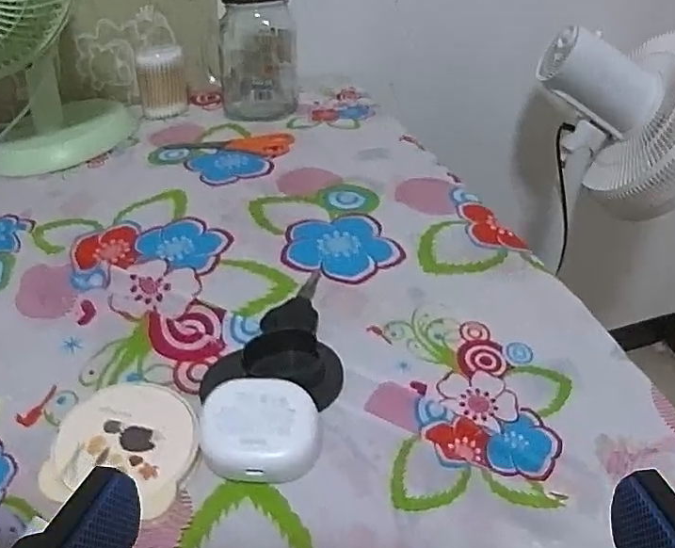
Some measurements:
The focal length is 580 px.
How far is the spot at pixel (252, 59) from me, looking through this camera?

Its depth is about 56 cm.

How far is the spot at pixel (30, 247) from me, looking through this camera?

Its depth is about 40 cm.

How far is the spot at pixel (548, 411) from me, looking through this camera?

Its depth is about 26 cm.

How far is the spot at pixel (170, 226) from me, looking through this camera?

Its depth is about 42 cm.

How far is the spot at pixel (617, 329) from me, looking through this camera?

Its depth is about 123 cm.

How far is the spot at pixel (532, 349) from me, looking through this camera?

Its depth is about 30 cm.

